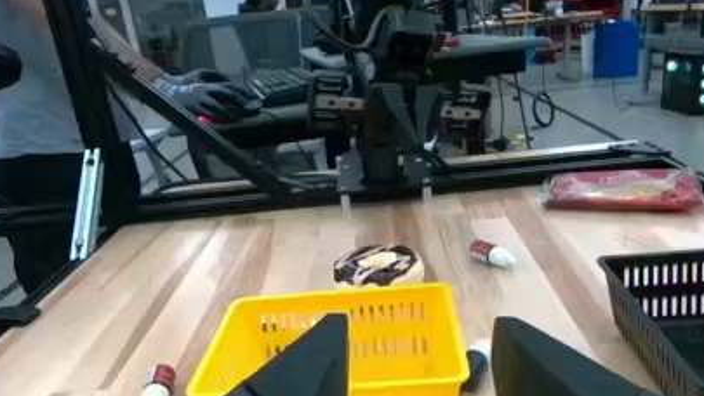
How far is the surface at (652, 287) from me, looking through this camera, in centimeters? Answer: Looks like 40.1 cm.
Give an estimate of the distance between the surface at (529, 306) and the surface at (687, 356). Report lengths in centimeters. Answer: My estimate is 12.1 cm.
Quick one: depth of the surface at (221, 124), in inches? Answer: The surface at (221, 124) sits about 42.4 in away.
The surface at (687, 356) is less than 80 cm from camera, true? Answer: Yes
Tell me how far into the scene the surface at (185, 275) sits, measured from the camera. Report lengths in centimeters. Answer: Maybe 59.3 cm.
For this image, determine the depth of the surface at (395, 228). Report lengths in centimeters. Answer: Looks like 65.2 cm.
